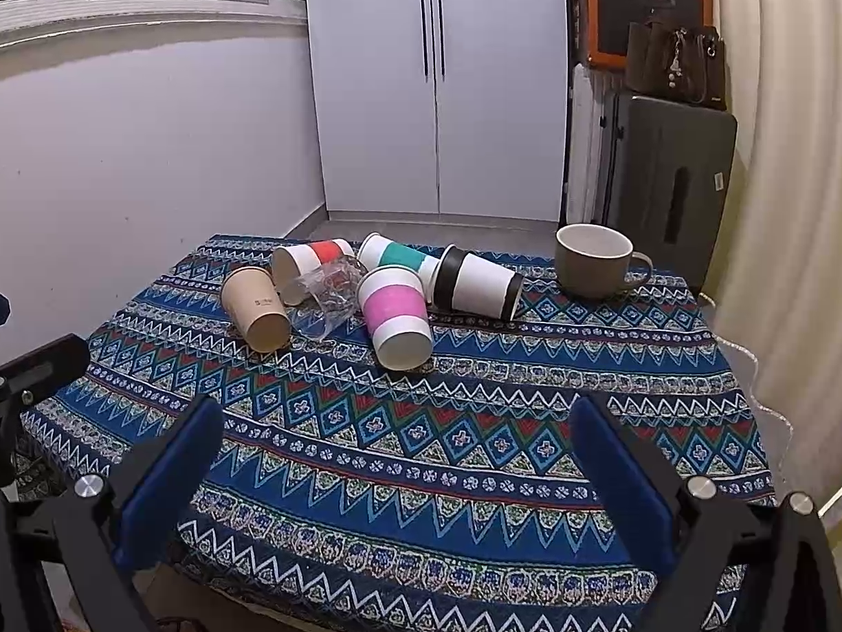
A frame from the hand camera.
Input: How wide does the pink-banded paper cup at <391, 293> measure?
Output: 6.0 cm
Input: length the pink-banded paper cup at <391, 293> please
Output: 11.1 cm
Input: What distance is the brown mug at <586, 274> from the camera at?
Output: 46.5 cm
